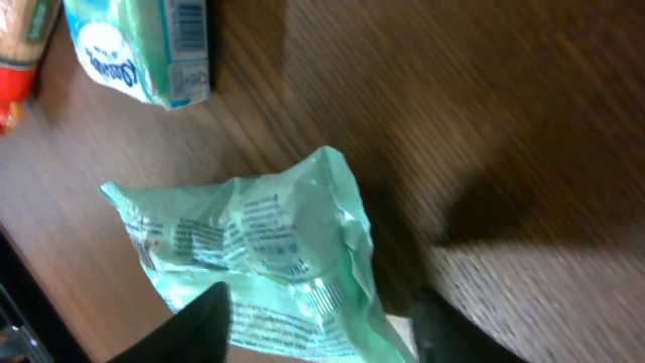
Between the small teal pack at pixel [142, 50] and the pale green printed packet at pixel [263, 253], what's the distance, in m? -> 0.079 m
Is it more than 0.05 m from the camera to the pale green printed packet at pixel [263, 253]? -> Yes
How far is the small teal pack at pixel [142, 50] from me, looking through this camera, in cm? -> 10.8 cm
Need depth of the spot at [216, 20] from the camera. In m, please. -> 0.125 m
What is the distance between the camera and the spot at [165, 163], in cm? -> 16.3 cm
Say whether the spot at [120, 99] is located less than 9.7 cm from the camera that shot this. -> No
